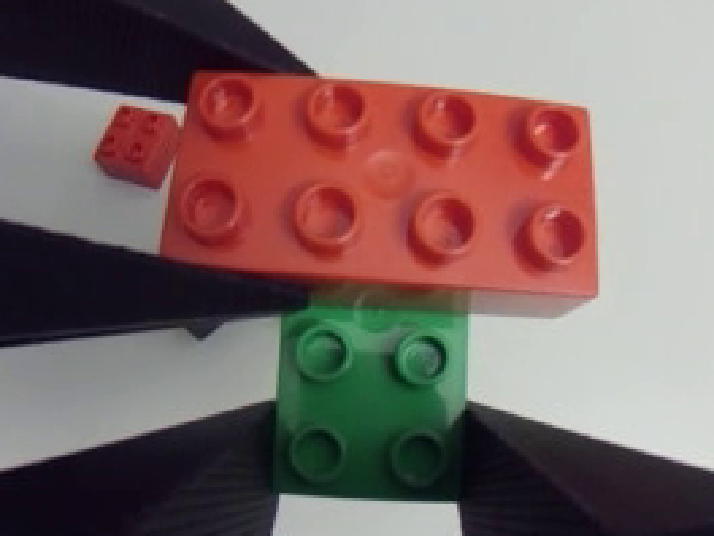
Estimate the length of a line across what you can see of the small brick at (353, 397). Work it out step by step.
Actual size ≈ 3.1 cm
Edge pixels: (278, 395), (467, 401)
Size in pixels = √((467 - 278)² + (401 - 395)²) = 189 px
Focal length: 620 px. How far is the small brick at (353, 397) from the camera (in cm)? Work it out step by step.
Depth = focal length · actual size / size in pixels = 620 · 3.1 / 189 = 10.2 cm
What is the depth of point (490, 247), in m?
0.08
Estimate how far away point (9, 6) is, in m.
0.08
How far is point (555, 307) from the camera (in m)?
0.09
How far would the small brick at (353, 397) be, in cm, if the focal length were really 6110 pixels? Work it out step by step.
Depth = focal length · actual size / size in pixels = 6110 · 3.1 / 189 = 100.2 cm
